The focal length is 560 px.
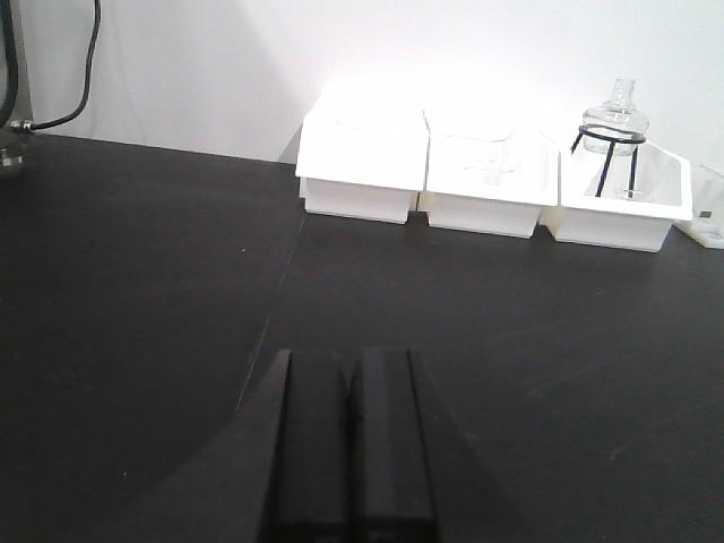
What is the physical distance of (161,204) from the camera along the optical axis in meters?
0.67

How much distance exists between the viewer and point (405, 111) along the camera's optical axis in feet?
2.76

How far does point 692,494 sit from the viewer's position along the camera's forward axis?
1.113ft

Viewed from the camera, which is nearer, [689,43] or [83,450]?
[83,450]

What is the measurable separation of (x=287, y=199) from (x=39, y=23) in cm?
45.6

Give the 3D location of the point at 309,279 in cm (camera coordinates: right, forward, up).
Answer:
(-3.6, 53.8, -3.1)

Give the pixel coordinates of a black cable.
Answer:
(82, 108)

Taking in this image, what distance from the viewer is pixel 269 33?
2.655 ft

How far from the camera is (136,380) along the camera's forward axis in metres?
0.38

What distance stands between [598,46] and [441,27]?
0.738 feet

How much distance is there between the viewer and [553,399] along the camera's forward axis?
410 millimetres

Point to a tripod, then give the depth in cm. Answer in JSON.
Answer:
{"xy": [611, 126], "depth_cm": 68.5}

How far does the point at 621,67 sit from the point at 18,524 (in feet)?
2.84

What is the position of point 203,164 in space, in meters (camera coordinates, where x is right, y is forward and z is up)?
(-0.212, 0.832, 0.123)

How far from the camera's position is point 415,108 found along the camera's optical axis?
33.38 inches

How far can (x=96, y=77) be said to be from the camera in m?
0.85

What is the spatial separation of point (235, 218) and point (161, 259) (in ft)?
0.42

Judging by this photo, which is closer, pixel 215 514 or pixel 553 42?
pixel 215 514

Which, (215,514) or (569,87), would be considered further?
(569,87)
